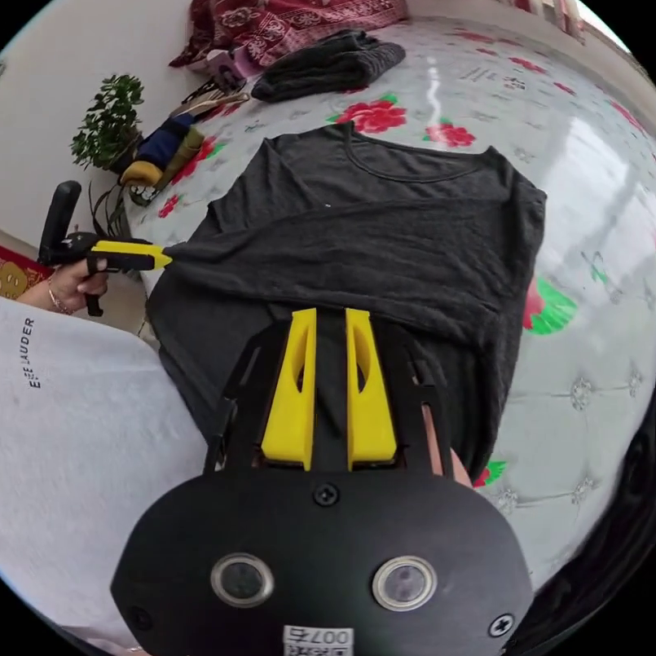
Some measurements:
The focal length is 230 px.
Q1. How far apart are the spot at 207,350 and the spot at 436,154 in real space, point to point? Roughly is fine.
A1. 514 mm

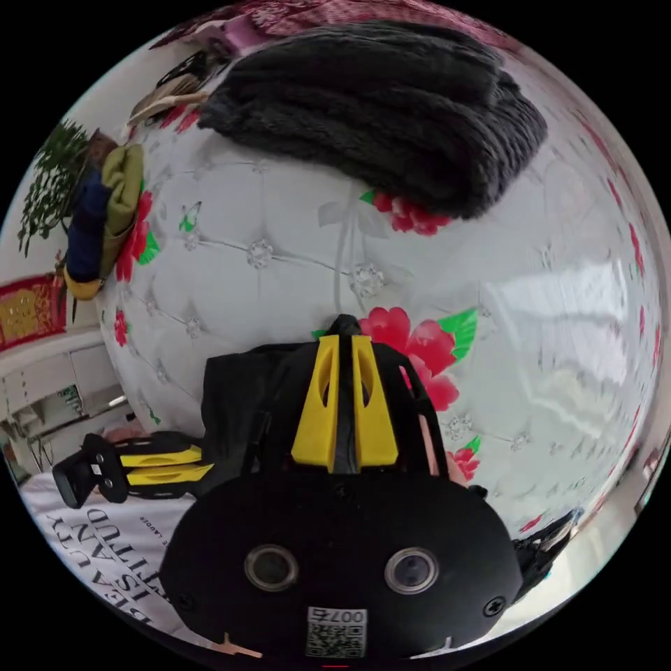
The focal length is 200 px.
Q2. How far apart are the spot at 377,332 and the spot at 388,193 in real space, point to point? Roughly is fine.
A2. 126 mm

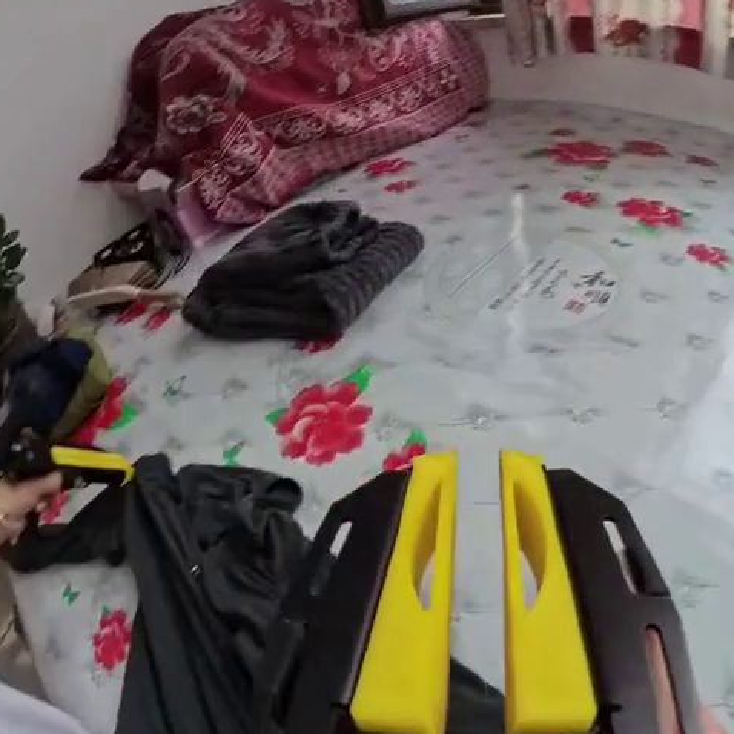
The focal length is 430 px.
Q3. How far apart are the spot at 183,343 and the spot at 731,562 in real space, point to point? Roughly is fine.
A3. 1107 mm

